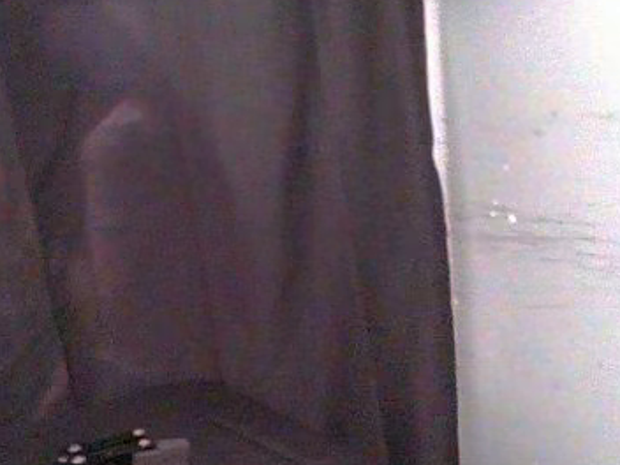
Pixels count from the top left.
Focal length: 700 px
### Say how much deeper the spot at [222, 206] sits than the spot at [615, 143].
125 millimeters

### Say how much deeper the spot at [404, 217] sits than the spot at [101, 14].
125 millimeters

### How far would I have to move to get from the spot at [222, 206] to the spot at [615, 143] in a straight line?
440 millimeters

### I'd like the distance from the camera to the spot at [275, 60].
861 millimeters

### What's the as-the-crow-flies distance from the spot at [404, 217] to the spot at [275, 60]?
252 millimeters

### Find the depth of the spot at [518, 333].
871 millimeters

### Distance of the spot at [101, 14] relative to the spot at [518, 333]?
618 millimeters

